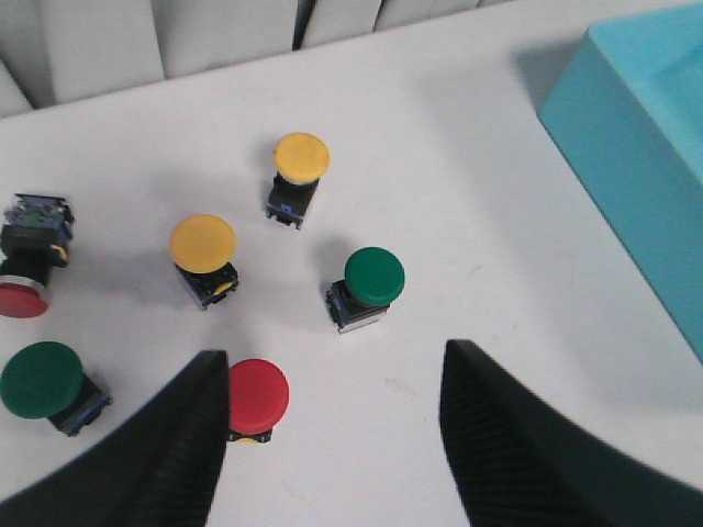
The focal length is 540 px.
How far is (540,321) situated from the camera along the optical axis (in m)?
0.43

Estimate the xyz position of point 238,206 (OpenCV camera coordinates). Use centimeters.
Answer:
(-8.9, -2.6, 42.7)

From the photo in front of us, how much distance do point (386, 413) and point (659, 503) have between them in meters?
0.33

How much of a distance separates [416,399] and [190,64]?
0.33 metres

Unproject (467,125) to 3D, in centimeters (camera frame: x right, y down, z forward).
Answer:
(10.7, -10.5, 49.8)

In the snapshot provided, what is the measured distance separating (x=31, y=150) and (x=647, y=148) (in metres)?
0.47

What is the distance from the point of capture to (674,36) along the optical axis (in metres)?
0.48

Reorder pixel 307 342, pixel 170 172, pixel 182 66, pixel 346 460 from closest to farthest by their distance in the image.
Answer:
pixel 346 460 → pixel 307 342 → pixel 170 172 → pixel 182 66

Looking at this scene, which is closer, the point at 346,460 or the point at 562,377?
the point at 346,460

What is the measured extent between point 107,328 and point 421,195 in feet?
0.86

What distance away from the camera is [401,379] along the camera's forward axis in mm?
393

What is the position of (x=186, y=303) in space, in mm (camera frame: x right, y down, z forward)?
(-119, 46, 389)

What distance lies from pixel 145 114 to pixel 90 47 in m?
0.07

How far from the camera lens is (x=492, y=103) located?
513mm

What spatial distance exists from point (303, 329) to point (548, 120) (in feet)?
0.97

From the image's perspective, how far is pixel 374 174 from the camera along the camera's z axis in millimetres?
459

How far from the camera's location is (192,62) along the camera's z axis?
1.518 feet

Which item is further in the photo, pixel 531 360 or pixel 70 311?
pixel 531 360

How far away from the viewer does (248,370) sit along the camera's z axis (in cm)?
30.3

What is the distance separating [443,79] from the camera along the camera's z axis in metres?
0.52

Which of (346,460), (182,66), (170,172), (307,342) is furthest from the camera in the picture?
(182,66)

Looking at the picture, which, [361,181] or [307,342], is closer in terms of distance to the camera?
[307,342]

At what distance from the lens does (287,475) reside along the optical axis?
14.00 inches
